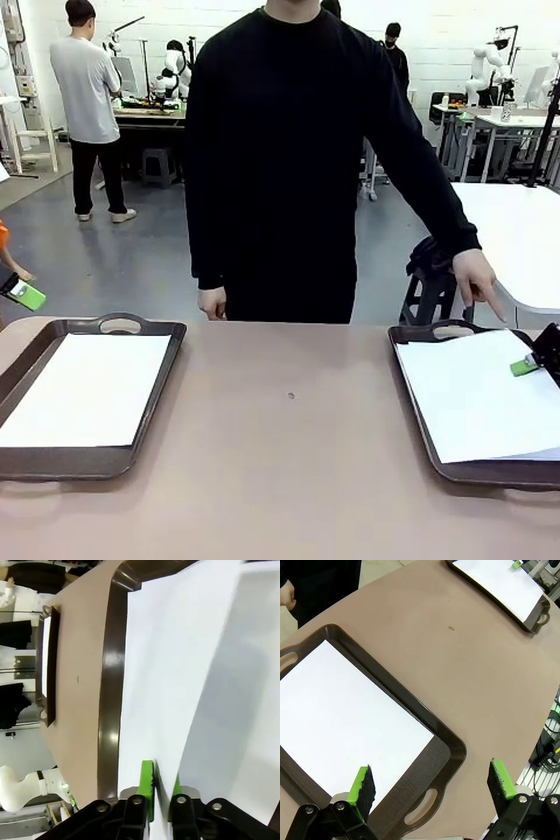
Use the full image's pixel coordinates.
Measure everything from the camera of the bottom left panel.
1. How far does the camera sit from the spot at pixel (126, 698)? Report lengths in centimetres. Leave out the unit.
30.1
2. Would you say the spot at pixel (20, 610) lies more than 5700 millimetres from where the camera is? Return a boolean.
false
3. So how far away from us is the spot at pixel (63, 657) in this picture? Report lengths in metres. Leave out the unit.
0.575
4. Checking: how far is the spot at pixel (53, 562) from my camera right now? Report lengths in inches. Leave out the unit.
101.1
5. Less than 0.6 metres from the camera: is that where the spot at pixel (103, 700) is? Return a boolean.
true
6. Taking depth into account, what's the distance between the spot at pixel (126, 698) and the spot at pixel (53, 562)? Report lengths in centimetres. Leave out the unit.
315.5
